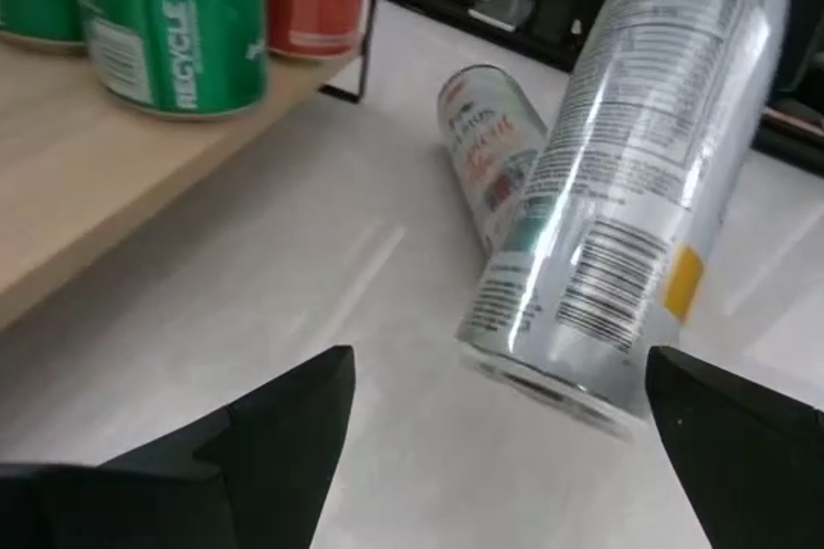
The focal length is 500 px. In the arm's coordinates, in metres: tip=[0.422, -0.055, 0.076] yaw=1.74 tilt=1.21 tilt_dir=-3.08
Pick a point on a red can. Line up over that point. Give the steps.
Red can: pixel (315, 25)
Where the gripper would land: (411, 518)
Gap right in the picture ≈ -0.083 m
Gap up in the picture ≈ 0.201 m
Picture right, in the arm's axes = (cos(yaw), sin(yaw)) = (cos(1.74), sin(1.74)) = (-0.168, 0.986)
Picture up, in the arm's axes = (-sin(yaw), cos(yaw)) = (-0.986, -0.168)
Move = gap right * picture right + gap up * picture up = -0.083 * (-0.168, 0.986) + 0.201 * (-0.986, -0.168) = (-0.184, -0.116) m
Goal = tip + move = (0.422, -0.055) + (-0.184, -0.116) = (0.238, -0.171) m
Length of the move = sqrt((-0.184)^2 + (-0.116)^2) = 0.218 m
Lined up already (within 0.02 m)? 0.218 >= 0.02, so no
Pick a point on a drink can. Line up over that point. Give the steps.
Drink can: pixel (176, 48)
Where the gripper would land: (411, 518)
Gap right in the picture ≈ -0.114 m
Gap up in the picture ≈ 0.115 m
Picture right, in the arm's axes = (cos(yaw), sin(yaw)) = (cos(1.74), sin(1.74)) = (-0.168, 0.986)
Picture up, in the arm's axes = (-sin(yaw), cos(yaw)) = (-0.986, -0.168)
Move = gap right * picture right + gap up * picture up = -0.114 * (-0.168, 0.986) + 0.115 * (-0.986, -0.168) = (-0.094, -0.132) m
Goal = tip + move = (0.422, -0.055) + (-0.094, -0.132) = (0.328, -0.187) m
Length of the move = sqrt((-0.094)^2 + (-0.132)^2) = 0.162 m
Lined up already (within 0.02 m)? 0.162 >= 0.02, so no
